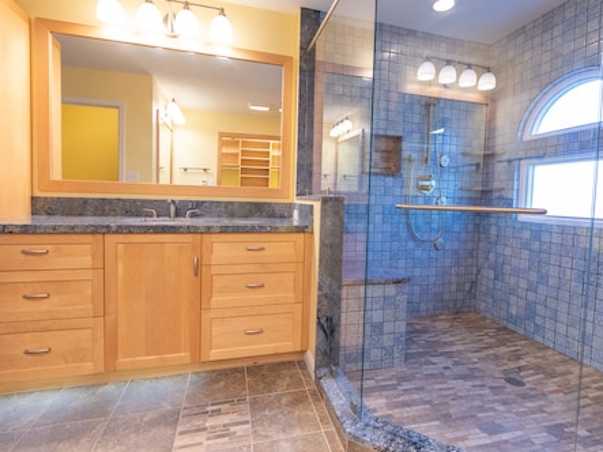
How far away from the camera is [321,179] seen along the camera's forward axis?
2.29 metres

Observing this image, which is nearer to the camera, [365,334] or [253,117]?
[365,334]

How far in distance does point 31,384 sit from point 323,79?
2450mm

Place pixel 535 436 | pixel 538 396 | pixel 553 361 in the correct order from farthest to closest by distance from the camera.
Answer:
pixel 553 361
pixel 538 396
pixel 535 436

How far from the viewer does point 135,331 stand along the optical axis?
5.76ft

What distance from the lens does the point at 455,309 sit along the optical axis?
266 centimetres

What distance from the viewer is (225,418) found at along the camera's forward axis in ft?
5.02

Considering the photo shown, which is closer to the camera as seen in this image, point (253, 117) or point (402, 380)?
point (402, 380)

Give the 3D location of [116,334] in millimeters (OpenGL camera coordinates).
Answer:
(-950, -554, -1733)

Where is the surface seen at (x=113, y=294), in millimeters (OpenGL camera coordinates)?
(-955, -346, -1708)

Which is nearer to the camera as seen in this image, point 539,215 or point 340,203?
point 340,203

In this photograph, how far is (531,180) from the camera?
2166 mm

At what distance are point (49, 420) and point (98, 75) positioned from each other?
1.93 m

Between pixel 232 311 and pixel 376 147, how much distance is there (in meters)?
1.56

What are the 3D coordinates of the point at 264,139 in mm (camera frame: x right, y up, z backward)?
(-258, 636, -2316)

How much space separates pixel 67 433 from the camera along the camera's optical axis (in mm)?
1449

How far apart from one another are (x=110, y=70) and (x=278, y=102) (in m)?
1.09

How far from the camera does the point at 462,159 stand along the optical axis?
8.01 ft

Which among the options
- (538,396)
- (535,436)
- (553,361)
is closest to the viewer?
(535,436)

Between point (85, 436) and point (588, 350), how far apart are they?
8.89 ft

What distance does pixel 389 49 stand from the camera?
2.32 meters

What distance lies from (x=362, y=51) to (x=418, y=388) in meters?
2.17

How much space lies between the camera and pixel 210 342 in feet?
6.04
